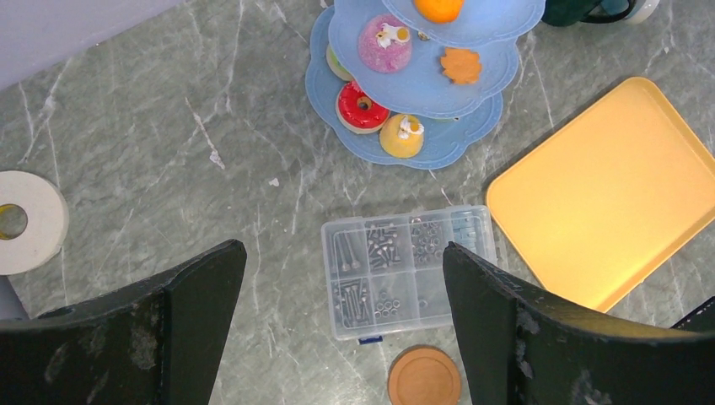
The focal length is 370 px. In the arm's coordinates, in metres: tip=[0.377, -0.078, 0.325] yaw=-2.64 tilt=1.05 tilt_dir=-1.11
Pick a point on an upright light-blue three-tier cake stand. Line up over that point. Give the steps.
Upright light-blue three-tier cake stand: at (447, 148)
Where the gripper would land: (334, 257)
Error right in the image ≈ 0.143 m
Error up in the image ≈ 0.142 m
Image right, in the arm's axes = (cos(yaw), sin(yaw)) = (cos(-2.64), sin(-2.64)) = (-0.877, -0.481)
Image up, in the arm's axes = (-sin(yaw), cos(yaw)) = (0.481, -0.877)
Move = error right × image right + error up × image up = 0.143 × (-0.877, -0.481) + 0.142 × (0.481, -0.877) = (-0.057, -0.193) m
Target = tip + move = (0.377, -0.078) + (-0.057, -0.193) = (0.320, -0.271) m
Distance to move = √((-0.057)² + (-0.193)²) = 0.201 m
Lined up already (within 0.02 m)? 0.201 ≥ 0.02, so no
